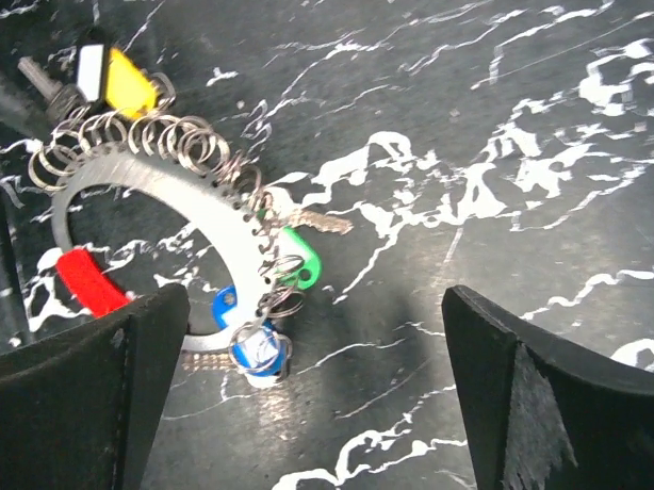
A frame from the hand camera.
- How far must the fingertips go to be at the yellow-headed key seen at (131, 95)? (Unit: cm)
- Distance is 16.8 cm.
